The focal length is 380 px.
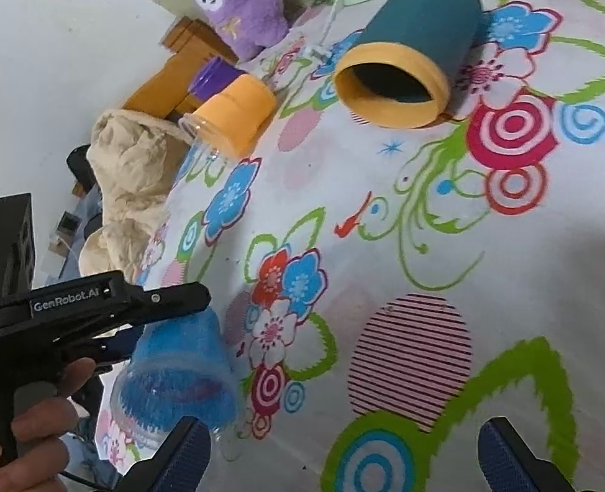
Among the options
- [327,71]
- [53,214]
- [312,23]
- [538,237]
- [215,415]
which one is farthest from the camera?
[53,214]

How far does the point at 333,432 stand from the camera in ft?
0.510

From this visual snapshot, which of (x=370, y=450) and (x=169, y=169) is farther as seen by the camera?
(x=169, y=169)

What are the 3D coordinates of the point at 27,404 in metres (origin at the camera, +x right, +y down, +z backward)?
(-0.145, 0.071, -0.147)

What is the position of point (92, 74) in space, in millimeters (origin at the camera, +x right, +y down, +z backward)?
(-526, -451, -791)

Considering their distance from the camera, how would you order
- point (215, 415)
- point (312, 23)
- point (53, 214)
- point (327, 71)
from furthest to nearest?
point (53, 214)
point (312, 23)
point (327, 71)
point (215, 415)

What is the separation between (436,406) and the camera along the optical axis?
12.8 cm

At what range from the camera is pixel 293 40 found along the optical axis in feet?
1.643

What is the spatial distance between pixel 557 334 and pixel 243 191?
11.19 inches

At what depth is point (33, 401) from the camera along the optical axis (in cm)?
15.1

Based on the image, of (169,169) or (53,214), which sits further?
(53,214)

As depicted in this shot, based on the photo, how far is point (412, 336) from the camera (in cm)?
15.1

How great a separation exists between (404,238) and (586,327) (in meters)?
0.096

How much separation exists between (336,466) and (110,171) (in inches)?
32.71

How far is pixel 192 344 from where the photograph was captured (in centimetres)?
19.9

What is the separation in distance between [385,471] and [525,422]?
60 mm

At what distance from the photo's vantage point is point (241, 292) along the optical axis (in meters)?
0.266

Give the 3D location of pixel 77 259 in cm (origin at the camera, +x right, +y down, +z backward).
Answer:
(-82.8, 1.4, -123.7)

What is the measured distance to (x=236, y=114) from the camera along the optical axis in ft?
1.152

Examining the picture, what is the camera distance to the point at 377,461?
0.436ft

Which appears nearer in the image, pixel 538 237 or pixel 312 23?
pixel 538 237

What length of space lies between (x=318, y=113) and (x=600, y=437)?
0.293 meters

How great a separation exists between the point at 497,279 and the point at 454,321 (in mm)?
24
